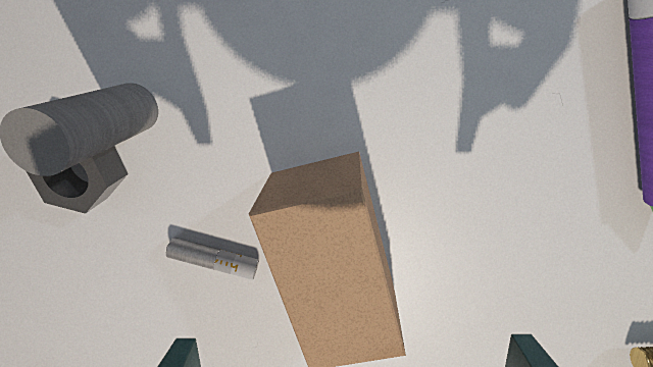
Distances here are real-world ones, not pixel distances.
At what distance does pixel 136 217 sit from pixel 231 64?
92 millimetres

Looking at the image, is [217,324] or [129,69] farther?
[217,324]

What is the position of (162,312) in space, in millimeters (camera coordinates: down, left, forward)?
(72, 91, 210)

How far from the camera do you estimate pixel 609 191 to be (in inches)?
6.66

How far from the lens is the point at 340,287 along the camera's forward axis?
144 millimetres

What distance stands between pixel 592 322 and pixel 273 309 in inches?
6.57

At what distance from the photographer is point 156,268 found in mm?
199

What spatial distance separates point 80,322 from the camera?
0.711ft

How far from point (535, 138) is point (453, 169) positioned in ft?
0.118

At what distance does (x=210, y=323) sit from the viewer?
8.33 inches

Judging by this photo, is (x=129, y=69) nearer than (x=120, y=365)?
Yes

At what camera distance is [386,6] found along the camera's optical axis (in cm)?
14.6

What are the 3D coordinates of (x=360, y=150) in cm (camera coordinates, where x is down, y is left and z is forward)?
(-1.5, -1.5, 16.9)

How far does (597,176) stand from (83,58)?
22.9cm

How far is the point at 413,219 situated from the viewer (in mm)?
180

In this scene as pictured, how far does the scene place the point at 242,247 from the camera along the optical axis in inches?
7.53

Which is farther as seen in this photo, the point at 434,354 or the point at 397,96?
the point at 434,354
